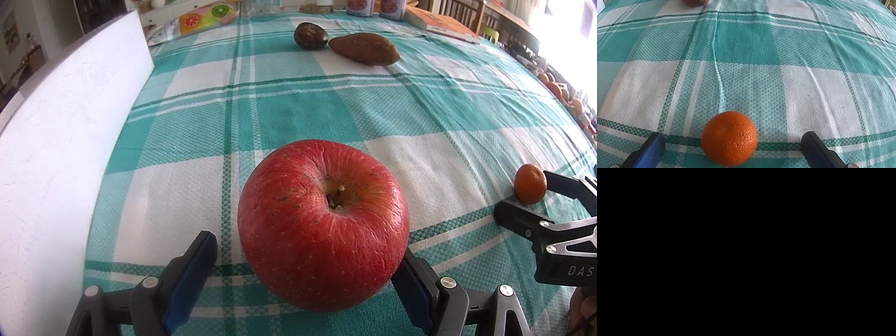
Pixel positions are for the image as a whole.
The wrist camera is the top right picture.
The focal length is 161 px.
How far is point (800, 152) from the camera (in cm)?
10.1
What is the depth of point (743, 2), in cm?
23.0
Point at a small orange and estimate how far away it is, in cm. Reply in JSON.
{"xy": [729, 138], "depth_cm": 8.5}
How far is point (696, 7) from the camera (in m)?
0.22
